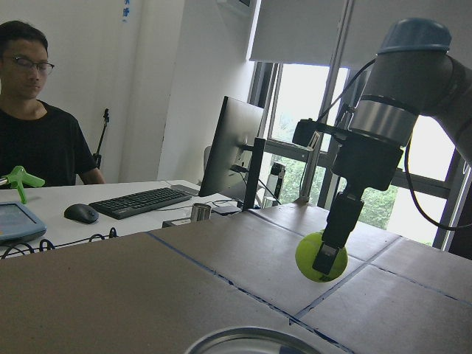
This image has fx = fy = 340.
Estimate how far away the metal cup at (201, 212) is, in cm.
102.0
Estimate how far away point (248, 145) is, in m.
1.299
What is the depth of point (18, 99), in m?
1.302
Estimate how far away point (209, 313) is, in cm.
52.9
